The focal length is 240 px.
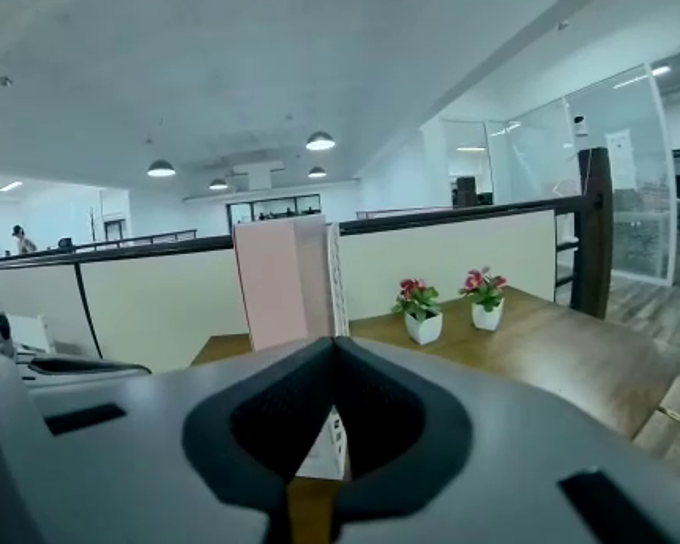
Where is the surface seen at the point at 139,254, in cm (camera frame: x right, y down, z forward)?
(-60.6, -2.5, 60.0)

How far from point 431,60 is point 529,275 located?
8.066 feet

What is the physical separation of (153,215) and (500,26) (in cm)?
757.8

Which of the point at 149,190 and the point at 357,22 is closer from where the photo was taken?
the point at 357,22

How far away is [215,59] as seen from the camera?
2340 millimetres

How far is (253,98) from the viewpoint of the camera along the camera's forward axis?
3.56 meters

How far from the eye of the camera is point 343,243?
0.68 metres

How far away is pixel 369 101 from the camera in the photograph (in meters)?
3.87

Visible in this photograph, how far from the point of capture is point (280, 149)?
20.273 ft

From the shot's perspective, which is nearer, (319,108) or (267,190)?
(319,108)

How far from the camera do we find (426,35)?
5.470 ft

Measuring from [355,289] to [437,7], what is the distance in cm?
279.3

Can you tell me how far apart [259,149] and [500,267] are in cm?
691.8

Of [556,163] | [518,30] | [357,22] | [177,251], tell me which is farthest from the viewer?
[556,163]

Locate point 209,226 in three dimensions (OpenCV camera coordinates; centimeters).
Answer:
(-413.0, -130.8, 682.8)

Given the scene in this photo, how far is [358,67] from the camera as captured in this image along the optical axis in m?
2.98

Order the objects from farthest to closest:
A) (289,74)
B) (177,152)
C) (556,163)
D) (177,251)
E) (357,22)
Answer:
(177,152)
(289,74)
(556,163)
(357,22)
(177,251)

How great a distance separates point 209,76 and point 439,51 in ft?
11.36

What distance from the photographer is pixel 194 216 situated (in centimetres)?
659.9

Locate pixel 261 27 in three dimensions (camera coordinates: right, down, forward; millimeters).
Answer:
(-1031, -3013, 1924)

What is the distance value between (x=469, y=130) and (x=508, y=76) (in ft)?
3.56

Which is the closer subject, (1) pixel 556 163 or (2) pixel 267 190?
(1) pixel 556 163

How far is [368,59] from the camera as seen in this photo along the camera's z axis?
278.6 centimetres
